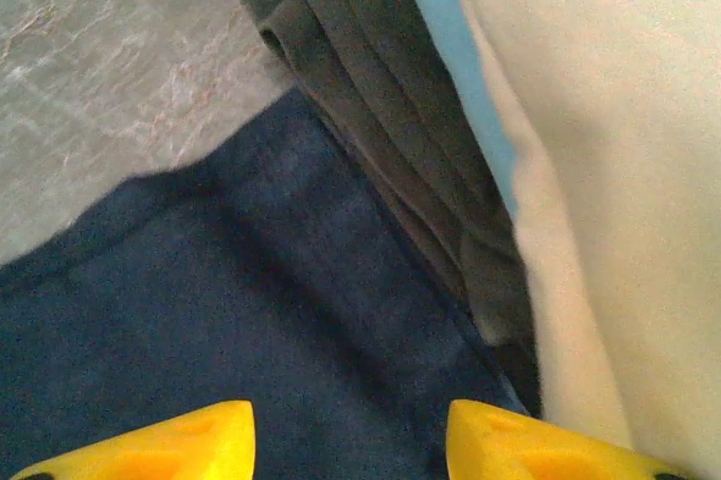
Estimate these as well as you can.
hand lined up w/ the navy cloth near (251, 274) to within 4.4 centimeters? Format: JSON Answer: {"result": true}
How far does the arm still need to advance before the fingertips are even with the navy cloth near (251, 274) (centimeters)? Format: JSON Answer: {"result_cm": 5.8}
